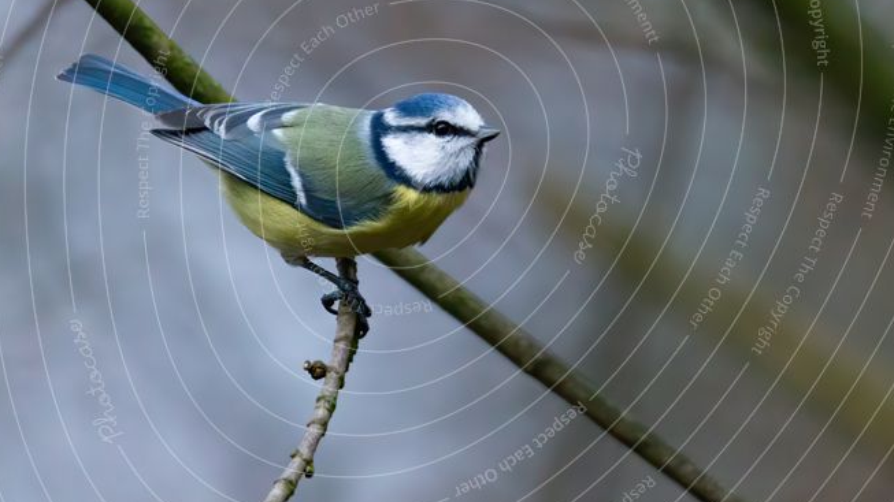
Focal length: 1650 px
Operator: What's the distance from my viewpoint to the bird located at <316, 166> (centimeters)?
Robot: 41.3 centimeters.
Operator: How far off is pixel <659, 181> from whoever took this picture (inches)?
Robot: 17.3 inches.
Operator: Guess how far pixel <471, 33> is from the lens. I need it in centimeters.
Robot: 42.5 centimeters.
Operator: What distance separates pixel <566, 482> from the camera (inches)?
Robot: 17.1 inches.
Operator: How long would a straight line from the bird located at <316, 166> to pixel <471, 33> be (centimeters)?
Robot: 5.4 centimeters.
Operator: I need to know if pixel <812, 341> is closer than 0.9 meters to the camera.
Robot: Yes.
